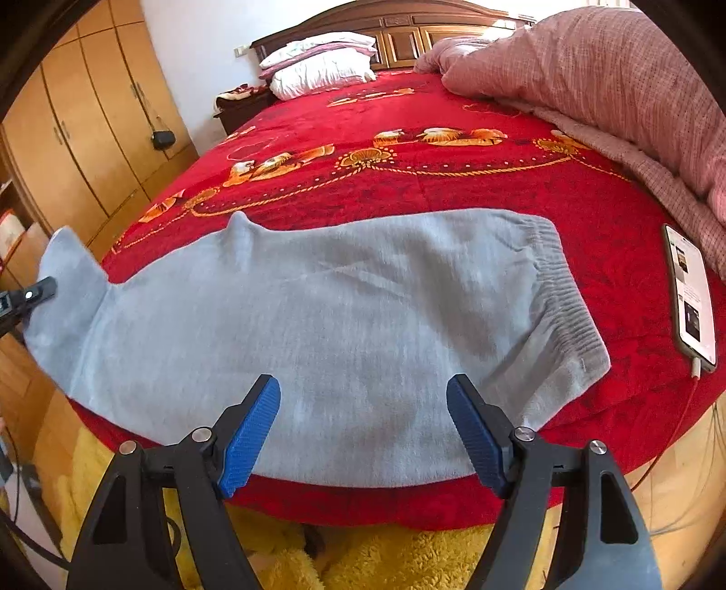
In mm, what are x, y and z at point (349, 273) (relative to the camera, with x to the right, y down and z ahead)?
(-10, -21, 187)

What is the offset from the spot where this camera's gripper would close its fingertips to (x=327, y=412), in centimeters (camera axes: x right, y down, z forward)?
(-2.1, 2.1, 1.2)

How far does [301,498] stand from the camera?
4.78 inches

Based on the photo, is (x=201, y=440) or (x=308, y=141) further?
(x=308, y=141)

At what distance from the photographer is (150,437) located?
0.152m

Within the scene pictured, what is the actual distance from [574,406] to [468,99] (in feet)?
2.416

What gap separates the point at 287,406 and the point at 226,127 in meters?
2.126

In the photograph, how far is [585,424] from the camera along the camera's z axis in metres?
0.107

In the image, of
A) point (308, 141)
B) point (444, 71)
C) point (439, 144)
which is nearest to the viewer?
point (439, 144)

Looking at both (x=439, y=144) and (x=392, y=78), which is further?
(x=392, y=78)

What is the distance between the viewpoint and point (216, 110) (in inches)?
55.25

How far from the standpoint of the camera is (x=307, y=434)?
5.36 inches

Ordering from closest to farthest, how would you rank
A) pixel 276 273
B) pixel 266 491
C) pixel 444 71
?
pixel 266 491 → pixel 276 273 → pixel 444 71

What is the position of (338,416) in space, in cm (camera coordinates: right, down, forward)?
(-1.4, 5.9, 13.9)

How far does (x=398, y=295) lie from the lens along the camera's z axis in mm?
170

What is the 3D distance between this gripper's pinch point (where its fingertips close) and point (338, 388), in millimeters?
26

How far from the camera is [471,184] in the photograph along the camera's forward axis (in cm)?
25.0

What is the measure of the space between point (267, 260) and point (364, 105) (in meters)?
0.664

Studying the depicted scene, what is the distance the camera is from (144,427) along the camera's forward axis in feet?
0.513

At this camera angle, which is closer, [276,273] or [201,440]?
[201,440]

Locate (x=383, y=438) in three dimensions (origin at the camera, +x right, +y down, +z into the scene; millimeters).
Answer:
(10, 67, 128)

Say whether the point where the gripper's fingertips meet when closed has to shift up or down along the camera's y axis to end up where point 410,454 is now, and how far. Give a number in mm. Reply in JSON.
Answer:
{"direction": "down", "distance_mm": 36}

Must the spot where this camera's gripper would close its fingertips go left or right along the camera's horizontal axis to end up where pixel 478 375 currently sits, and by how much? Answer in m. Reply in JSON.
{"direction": "right", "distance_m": 0.059}

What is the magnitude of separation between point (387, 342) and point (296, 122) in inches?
29.66

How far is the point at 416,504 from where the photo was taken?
11.1 centimetres

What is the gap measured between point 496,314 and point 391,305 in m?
0.062

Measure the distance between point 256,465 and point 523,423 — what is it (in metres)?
0.142
